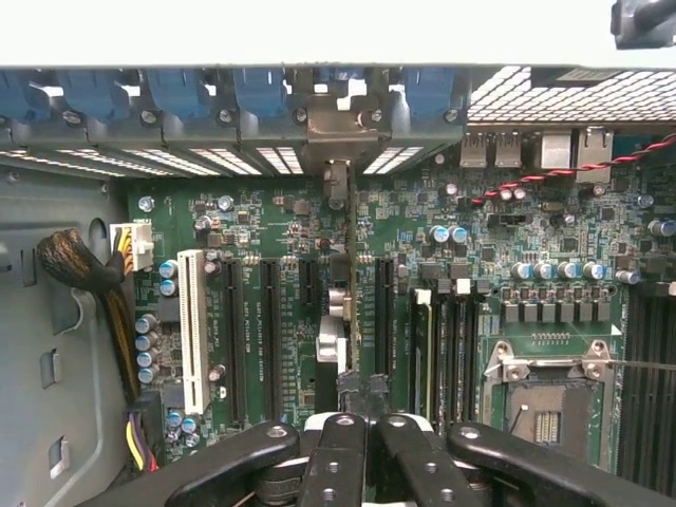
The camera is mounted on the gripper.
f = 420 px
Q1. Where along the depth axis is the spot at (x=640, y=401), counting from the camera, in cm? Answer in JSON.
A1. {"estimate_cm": 24}

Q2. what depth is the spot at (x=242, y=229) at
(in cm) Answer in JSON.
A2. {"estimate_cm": 22}

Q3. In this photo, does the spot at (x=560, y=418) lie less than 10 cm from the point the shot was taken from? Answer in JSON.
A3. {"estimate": false}

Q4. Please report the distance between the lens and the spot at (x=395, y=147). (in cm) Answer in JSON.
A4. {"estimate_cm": 13}

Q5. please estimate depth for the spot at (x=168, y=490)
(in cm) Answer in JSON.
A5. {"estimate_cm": 8}

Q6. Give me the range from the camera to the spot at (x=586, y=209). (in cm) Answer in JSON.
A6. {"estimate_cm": 23}

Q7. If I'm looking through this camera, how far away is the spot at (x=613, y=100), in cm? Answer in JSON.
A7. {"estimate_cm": 15}

